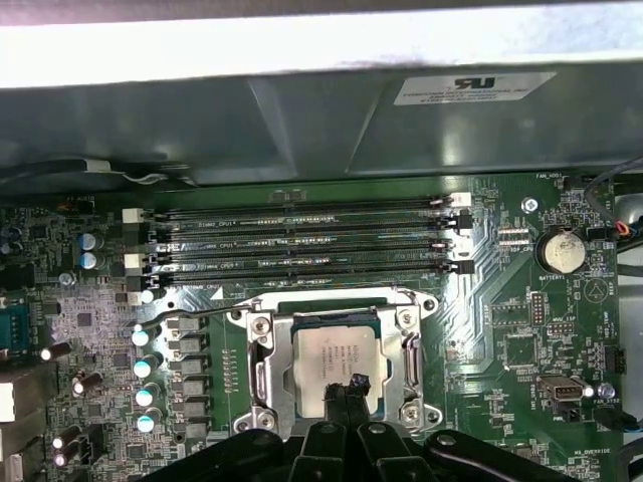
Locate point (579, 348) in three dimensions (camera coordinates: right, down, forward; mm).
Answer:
(131, 52, 200)

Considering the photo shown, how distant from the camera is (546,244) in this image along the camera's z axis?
0.19 m

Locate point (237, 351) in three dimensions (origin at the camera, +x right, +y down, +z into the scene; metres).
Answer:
(-0.041, 0.052, 0.198)

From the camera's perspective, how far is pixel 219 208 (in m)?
0.20

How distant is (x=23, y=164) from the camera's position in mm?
136

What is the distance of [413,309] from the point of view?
19.3cm

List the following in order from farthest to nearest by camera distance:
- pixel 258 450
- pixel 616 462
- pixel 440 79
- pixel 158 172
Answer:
1. pixel 616 462
2. pixel 158 172
3. pixel 258 450
4. pixel 440 79

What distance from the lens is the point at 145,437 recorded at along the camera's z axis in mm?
198

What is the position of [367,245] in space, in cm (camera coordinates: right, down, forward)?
(2.3, 0.0, 19.5)

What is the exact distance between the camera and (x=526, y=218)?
198 millimetres

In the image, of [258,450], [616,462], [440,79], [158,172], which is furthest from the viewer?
[616,462]

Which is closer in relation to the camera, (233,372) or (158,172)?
(158,172)

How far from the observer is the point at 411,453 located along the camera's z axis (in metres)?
0.10

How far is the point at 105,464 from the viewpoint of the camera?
198 mm

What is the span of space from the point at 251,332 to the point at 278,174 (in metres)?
0.08

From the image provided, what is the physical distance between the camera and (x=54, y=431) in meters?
0.20

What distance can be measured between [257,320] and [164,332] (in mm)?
48

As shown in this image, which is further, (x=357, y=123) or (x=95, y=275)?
(x=95, y=275)

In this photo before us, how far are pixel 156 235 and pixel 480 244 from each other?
158 millimetres

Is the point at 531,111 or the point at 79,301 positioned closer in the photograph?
the point at 531,111

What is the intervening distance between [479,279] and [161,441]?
0.18 m

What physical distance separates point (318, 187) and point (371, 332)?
0.245 feet

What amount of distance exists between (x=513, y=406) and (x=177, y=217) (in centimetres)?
19.3
